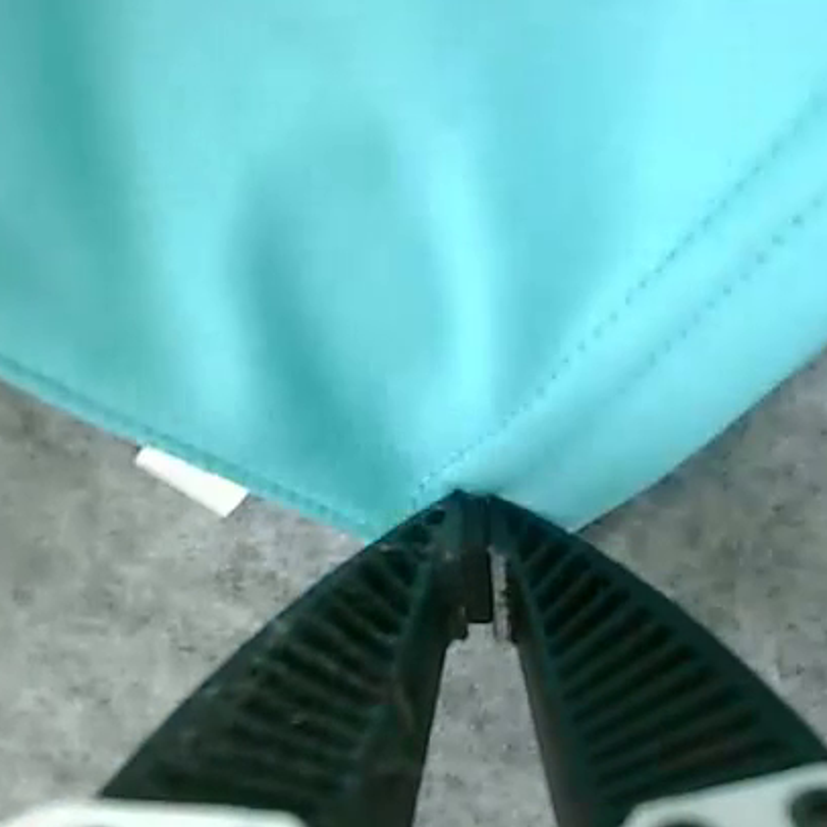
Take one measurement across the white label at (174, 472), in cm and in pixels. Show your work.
Physical size ≈ 1.5 cm
Endpoints: (137, 454), (239, 505)
Size in the image = √((239 - 137)² + (505 - 454)²) = 114 px
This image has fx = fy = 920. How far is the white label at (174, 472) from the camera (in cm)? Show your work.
Depth = focal length · physical size / size in the image = 920 · 1.5 / 114 = 12.1 cm
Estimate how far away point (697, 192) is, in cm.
11.1
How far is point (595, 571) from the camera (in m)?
0.110
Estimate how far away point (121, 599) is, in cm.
13.8
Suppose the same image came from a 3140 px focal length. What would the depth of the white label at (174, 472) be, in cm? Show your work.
Depth = focal length · physical size / size in the image = 3140 · 1.5 / 114 = 41.3 cm
